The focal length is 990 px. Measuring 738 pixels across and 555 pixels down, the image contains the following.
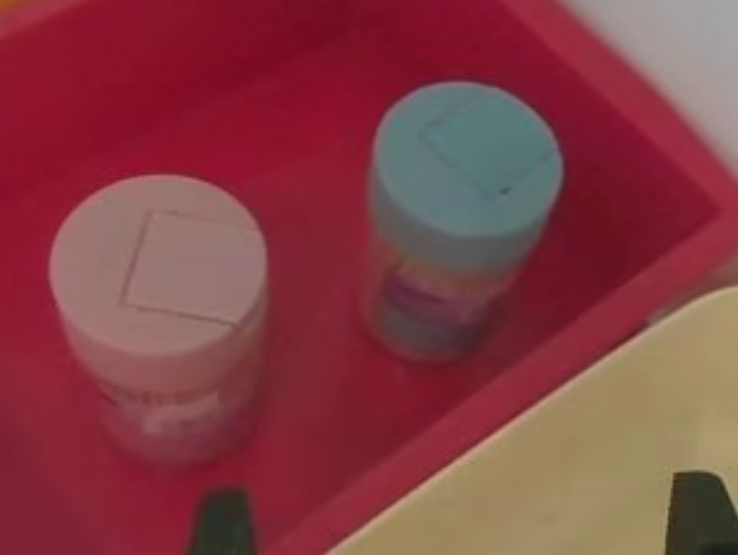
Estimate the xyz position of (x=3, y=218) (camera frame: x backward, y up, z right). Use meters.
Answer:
(-0.321, 0.019, -0.116)

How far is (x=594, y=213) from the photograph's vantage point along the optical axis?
1.019ft

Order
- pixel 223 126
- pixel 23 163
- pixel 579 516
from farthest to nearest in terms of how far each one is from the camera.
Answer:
pixel 223 126 > pixel 23 163 > pixel 579 516

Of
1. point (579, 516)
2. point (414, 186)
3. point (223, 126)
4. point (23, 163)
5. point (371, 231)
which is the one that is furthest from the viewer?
point (223, 126)

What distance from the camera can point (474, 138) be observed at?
254 mm

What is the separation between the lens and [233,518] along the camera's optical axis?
0.161m

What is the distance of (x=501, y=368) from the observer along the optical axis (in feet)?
1.010

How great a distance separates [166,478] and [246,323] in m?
0.080

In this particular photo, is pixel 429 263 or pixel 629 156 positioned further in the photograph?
pixel 629 156

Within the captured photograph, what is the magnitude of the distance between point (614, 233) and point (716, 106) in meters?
0.049

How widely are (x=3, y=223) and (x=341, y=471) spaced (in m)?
0.135

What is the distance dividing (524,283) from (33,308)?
15.3 cm

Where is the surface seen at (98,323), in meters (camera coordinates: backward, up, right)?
(-0.220, -0.010, -0.059)

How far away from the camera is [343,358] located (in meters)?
0.308

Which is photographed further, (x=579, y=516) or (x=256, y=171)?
(x=256, y=171)

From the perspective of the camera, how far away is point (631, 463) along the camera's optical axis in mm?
299

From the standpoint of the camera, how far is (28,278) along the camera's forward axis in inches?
12.30

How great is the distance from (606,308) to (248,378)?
94mm

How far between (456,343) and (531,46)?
93mm

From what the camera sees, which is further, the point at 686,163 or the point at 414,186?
the point at 686,163

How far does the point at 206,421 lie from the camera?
0.839 feet

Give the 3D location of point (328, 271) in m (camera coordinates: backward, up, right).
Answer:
(-0.323, 0.002, -0.013)

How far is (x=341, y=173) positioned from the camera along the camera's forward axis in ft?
1.123
